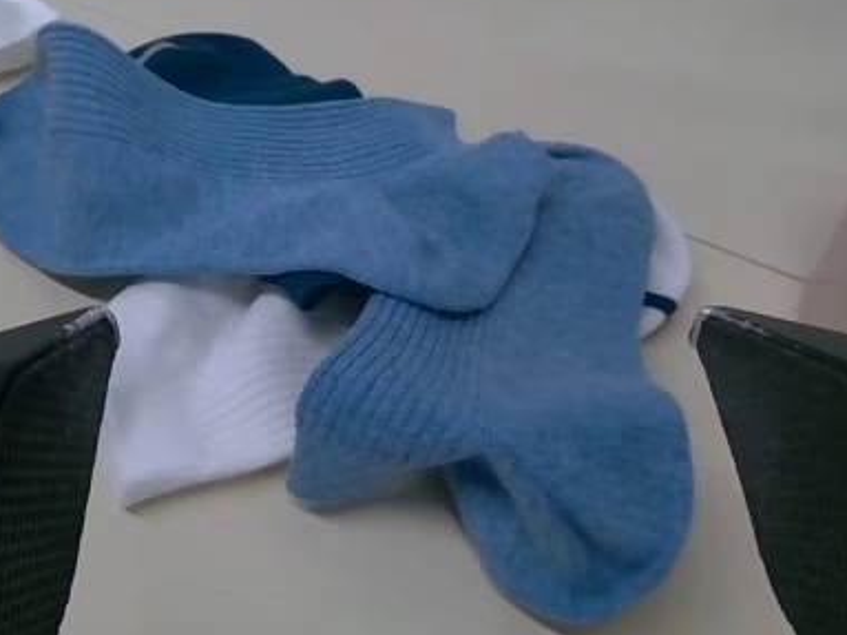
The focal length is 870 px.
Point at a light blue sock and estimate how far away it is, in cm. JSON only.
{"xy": [527, 394], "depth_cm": 21.5}
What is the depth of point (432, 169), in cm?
27.7
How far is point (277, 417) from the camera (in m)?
0.23
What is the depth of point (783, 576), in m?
0.09
